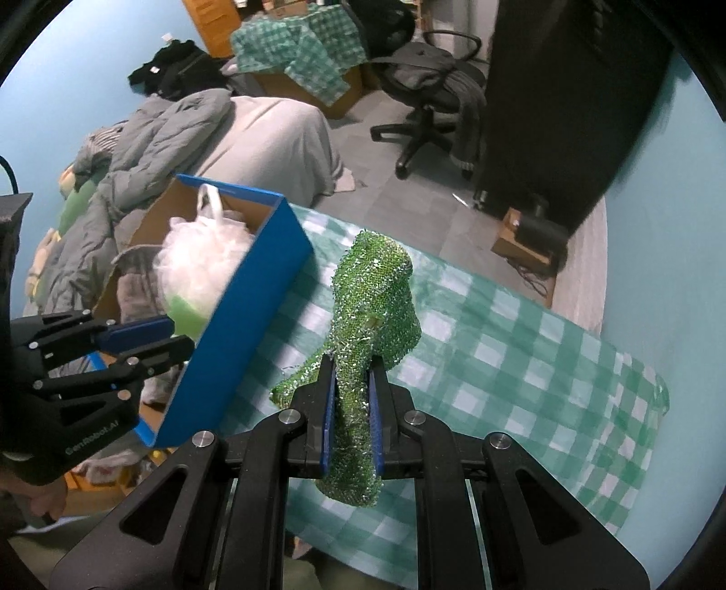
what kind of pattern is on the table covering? green and white checks
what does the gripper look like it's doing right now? picking up or moving a cloth
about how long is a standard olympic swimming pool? 50 meters
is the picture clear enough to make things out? yes, it's fairly clear and evenly lit, though the background is a bit soft.
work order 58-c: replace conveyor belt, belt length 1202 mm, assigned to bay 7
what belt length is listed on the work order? 1202 mm
From the viewpoint of this shot, is point (386,528) under 17 cm away? no
